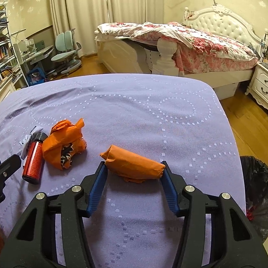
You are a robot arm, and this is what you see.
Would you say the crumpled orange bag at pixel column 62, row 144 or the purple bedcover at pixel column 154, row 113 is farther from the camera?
purple bedcover
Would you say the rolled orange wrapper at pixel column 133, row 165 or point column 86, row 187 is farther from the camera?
rolled orange wrapper at pixel column 133, row 165
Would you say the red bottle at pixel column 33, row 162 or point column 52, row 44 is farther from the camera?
point column 52, row 44
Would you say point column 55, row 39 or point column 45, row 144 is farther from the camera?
point column 55, row 39
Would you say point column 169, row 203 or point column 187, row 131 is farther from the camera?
point column 187, row 131
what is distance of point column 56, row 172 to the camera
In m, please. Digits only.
0.125
